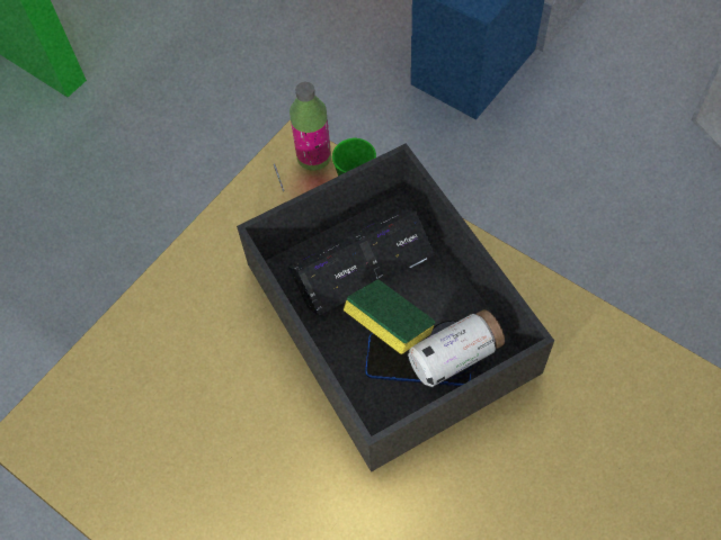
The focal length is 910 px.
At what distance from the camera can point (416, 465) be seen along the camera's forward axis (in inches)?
51.97

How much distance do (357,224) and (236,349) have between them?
11.47 inches

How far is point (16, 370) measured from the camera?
7.967 ft

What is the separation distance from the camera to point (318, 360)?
127.5 centimetres

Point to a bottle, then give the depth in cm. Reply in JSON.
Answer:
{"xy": [310, 128], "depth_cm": 147.7}

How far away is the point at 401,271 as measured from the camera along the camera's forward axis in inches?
55.57

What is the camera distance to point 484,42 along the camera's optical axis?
247.8 cm

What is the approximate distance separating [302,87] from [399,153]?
18.5 cm

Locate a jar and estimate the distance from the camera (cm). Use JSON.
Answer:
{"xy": [456, 348], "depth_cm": 128.0}

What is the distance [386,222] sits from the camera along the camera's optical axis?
1424 mm

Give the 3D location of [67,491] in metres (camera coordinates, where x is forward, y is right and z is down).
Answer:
(1.320, -0.423, 0.319)

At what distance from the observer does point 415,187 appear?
4.863 feet

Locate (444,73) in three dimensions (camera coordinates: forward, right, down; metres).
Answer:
(2.697, 0.247, -0.579)

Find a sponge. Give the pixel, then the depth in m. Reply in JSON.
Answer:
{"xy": [389, 316], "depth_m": 1.298}

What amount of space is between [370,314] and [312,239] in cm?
26.0

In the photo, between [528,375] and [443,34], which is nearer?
[528,375]

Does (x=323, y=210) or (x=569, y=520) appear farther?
(x=323, y=210)

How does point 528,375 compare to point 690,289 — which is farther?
point 690,289

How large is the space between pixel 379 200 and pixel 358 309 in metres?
0.29

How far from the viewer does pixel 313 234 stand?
1.51m
